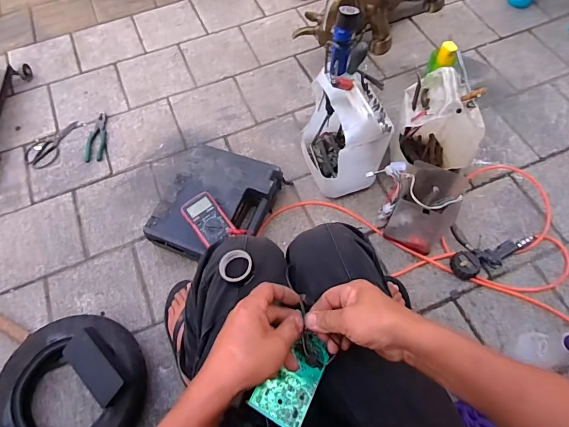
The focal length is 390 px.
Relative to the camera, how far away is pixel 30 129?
4.156 feet

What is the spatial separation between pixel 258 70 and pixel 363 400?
1194 millimetres

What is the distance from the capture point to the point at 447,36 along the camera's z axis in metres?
1.436

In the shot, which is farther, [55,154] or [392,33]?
[392,33]

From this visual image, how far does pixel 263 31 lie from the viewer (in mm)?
1481

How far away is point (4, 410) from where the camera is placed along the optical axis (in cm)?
84.8

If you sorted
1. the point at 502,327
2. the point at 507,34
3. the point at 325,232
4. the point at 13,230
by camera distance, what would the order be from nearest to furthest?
the point at 325,232 → the point at 502,327 → the point at 13,230 → the point at 507,34

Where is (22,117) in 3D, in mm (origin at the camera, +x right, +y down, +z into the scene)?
(-890, -325, 1285)

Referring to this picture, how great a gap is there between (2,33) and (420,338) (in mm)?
1879

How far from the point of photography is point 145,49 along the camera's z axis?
1454mm

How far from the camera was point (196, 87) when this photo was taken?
137.4cm

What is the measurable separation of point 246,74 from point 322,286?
1036 mm

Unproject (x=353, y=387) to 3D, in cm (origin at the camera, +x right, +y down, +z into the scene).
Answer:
(8.8, 22.4, 51.2)

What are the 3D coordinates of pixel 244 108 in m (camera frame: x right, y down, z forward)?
(-0.141, -0.366, 1.337)

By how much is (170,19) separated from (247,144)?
27.22 inches

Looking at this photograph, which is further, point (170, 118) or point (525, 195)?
point (170, 118)

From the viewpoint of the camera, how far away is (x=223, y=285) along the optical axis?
1.879 ft

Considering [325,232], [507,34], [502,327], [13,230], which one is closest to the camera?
[325,232]

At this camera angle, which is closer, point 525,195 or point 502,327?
point 502,327

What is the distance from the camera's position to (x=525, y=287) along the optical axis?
3.468 ft

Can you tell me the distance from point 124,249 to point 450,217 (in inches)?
36.39

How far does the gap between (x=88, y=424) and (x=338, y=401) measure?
0.720 m

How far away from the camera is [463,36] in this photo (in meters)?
1.450
